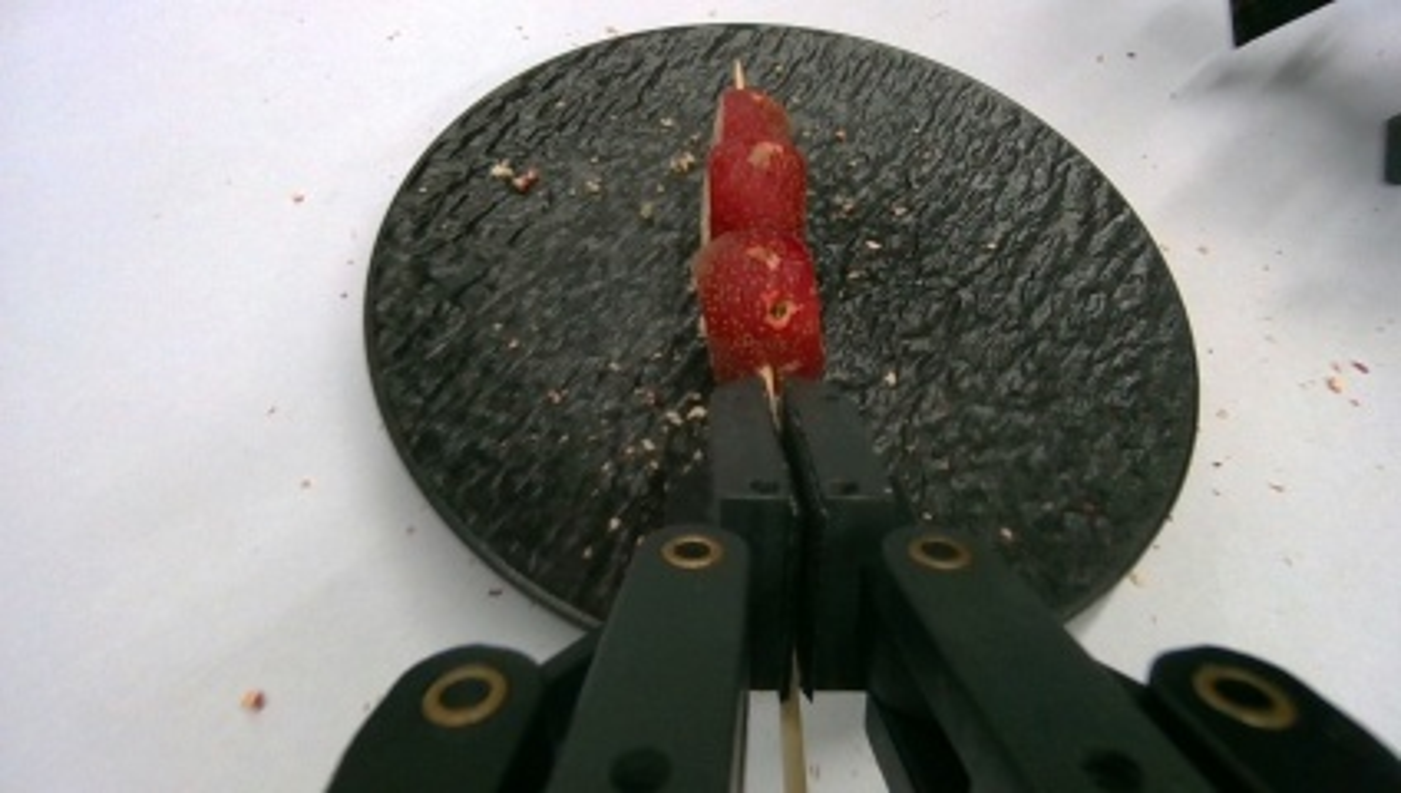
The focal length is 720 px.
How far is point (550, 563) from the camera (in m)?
0.140
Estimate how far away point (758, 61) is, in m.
0.237
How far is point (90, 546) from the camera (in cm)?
15.7
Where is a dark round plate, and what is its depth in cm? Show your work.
Location: (1012, 368)
Opposite edges: (367, 330), (1183, 314)
Span in pixels = sqrt((1183 - 367)^2 + (330 - 314)^2) = 816 px
Real span ≈ 20.5 cm
Depth = focal length * real span / span in pixels = 720 * 20.5 / 816 = 18.1 cm
